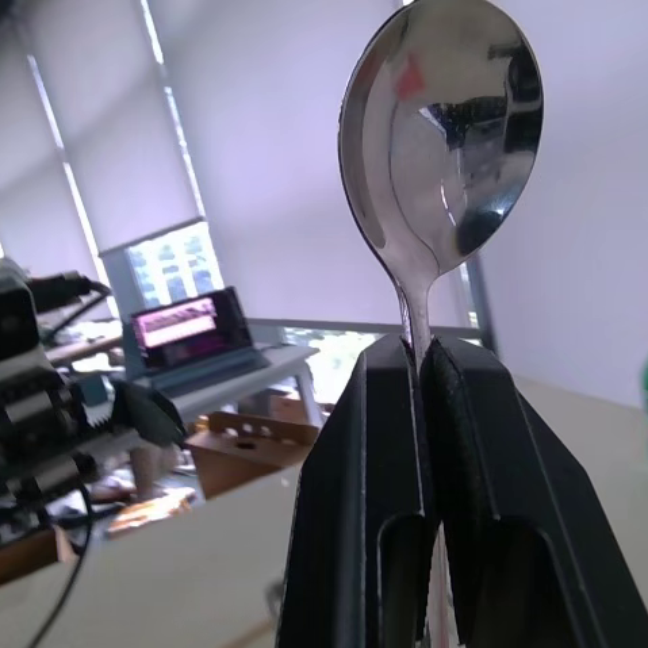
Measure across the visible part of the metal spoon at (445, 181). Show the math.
True size ≈ 3.9 cm
Edge pixels: (340, 129), (509, 213)
Size in pixels = √((509 − 340)² + (213 − 129)²) = 189 px
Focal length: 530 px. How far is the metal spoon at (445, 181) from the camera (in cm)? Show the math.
Distance from the camera = focal length × true size ÷ size in pixels = 530 × 3.9 ÷ 189 = 10.9 cm
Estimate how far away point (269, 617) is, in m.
0.476
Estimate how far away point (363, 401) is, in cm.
7.3
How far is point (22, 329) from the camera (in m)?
0.251
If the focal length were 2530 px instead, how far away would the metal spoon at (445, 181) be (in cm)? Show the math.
Distance from the camera = focal length × true size ÷ size in pixels = 2530 × 3.9 ÷ 189 = 52.2 cm
